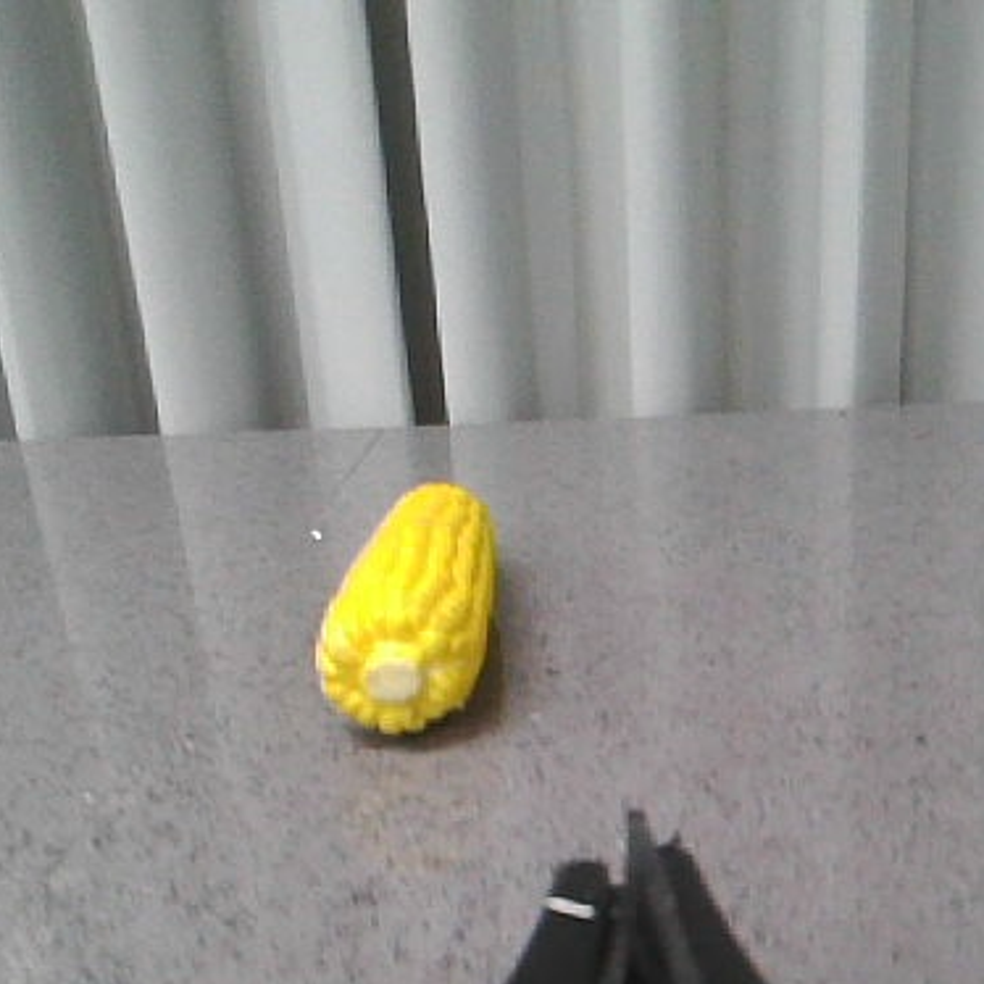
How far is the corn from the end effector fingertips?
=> roughly 27.1cm
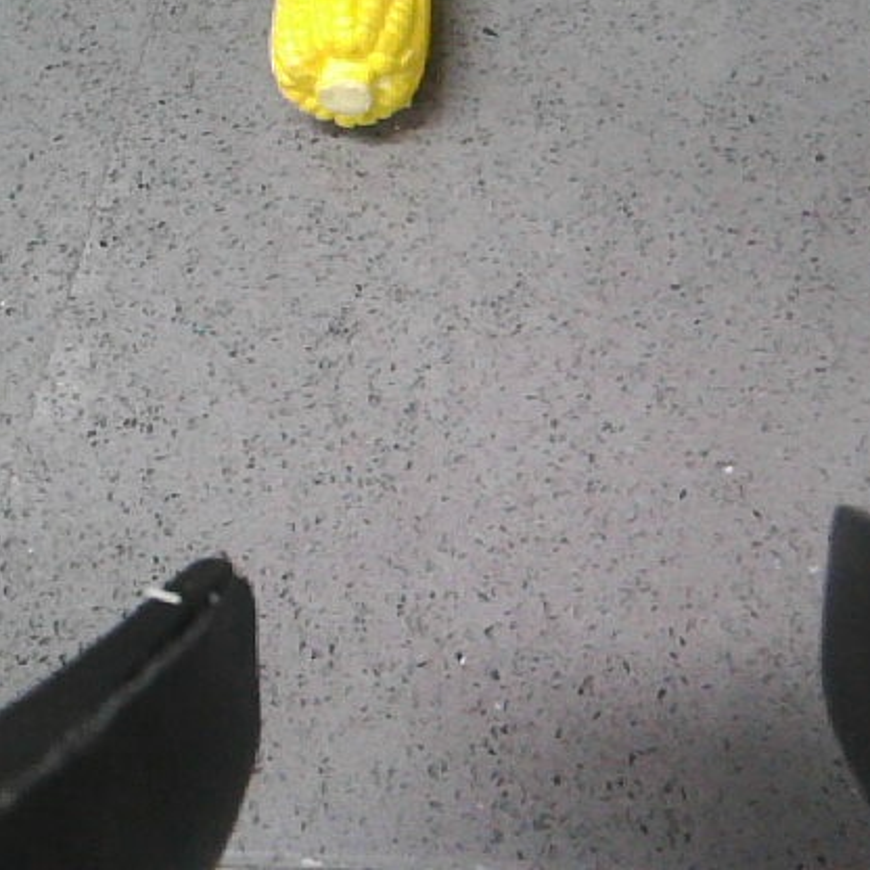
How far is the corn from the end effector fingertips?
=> roughly 24.1cm
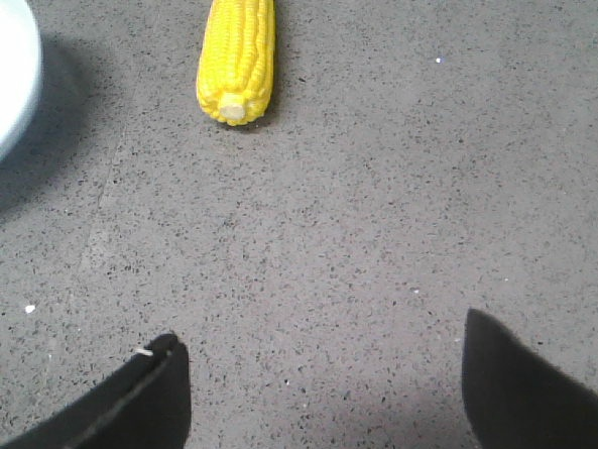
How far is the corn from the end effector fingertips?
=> roughly 25.5cm
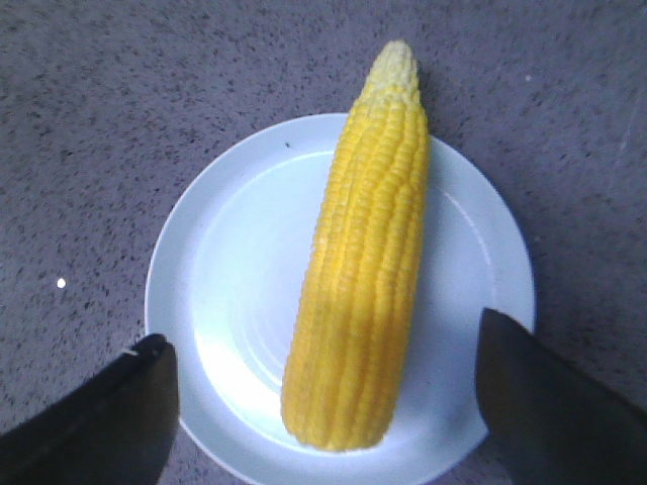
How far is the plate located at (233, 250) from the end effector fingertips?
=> roughly 15.6cm
